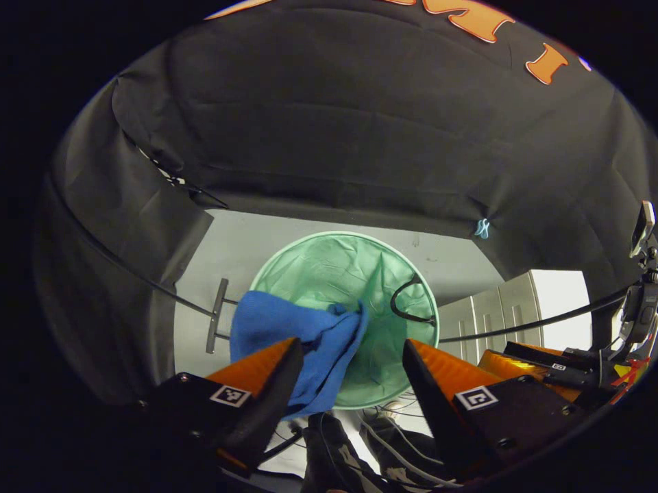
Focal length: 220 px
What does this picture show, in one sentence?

It shows an open gripper above a green hamper with a blue cloth lying partly inside it, in a space surrounded by dark fabric.

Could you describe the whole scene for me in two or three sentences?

A round, light green hamper stands on a grey floor, with a blue cloth draped over its near left side. Dark fabric hangs behind and around it, and a white piece with grey panels, like a small cabinet, sits to the right. Two black and orange gripper fingers with square printed markers reach in from the bottom of the view.

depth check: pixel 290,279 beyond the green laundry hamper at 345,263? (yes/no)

no

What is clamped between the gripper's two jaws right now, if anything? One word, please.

Nothing

